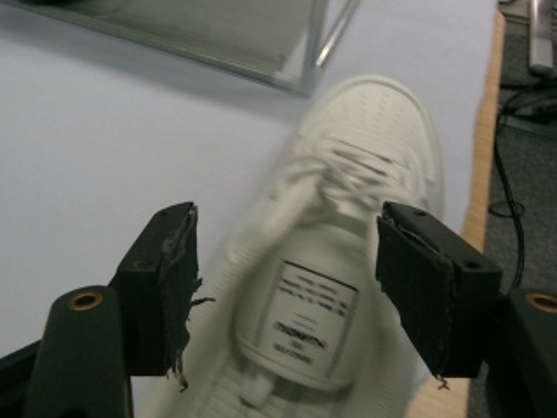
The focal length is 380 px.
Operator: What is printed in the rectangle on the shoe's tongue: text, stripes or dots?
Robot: Text
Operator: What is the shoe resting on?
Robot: The shoe is resting on a table with a white surface.
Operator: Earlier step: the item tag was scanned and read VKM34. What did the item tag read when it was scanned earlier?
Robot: The item tag read VKM34.
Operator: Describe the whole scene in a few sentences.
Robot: A white lace-up shoe lies between the two black, worn jaws of a gripper, on a white surface with a wooden edge. Part of a clear, box-like object is at the top of the view. Dark cables lie on the grey floor to the right.
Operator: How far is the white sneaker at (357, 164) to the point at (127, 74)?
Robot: 23.1 cm
